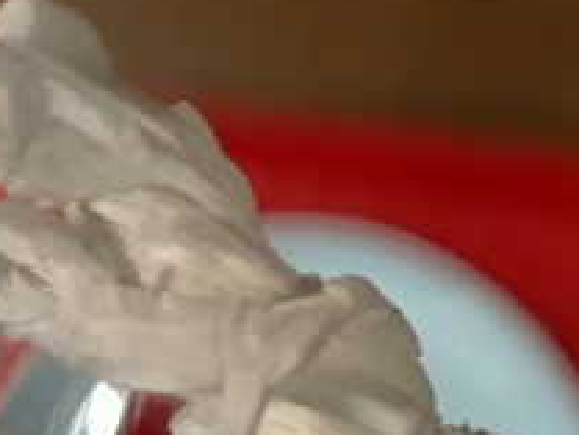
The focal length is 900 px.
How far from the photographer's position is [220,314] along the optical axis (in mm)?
96

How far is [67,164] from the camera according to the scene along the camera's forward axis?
108mm

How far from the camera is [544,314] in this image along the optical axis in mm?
248

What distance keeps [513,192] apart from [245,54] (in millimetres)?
99

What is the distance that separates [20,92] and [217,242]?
0.03 m

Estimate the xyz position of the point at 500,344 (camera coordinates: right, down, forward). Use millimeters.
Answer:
(56, 34, 234)

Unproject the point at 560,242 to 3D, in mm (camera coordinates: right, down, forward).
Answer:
(78, 7, 251)

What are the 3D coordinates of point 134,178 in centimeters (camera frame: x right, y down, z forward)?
(-1.7, -0.4, 10.6)

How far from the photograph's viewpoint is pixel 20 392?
10.46 inches

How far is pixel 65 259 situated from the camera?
0.10 meters

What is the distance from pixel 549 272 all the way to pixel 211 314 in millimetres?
175

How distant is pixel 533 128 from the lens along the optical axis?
0.864ft

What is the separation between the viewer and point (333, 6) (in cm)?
29.0

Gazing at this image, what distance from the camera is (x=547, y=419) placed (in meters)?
0.23

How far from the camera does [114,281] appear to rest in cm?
10.1
